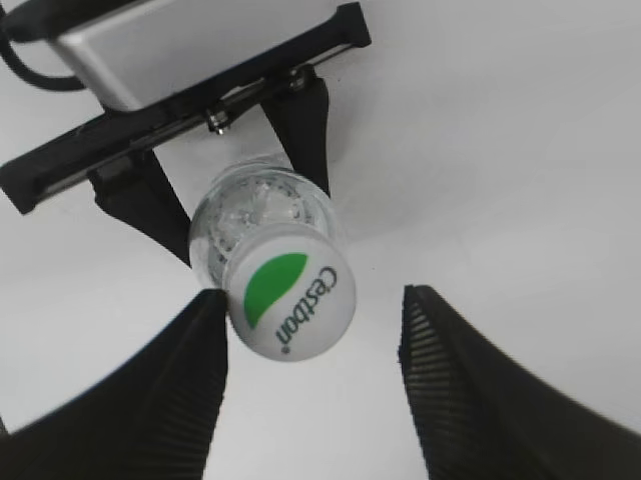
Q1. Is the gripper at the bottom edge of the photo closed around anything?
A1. No, its two dark fingers are apart and don't appear to be closed around anything.

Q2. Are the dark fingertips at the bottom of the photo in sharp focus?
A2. No, the dark fingertips at the bottom look blurry.

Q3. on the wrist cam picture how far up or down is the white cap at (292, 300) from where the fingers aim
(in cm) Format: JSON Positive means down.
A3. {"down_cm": -1.0}

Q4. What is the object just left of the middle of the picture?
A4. It is a clear bottle with a printed cap, seen from the cap end.

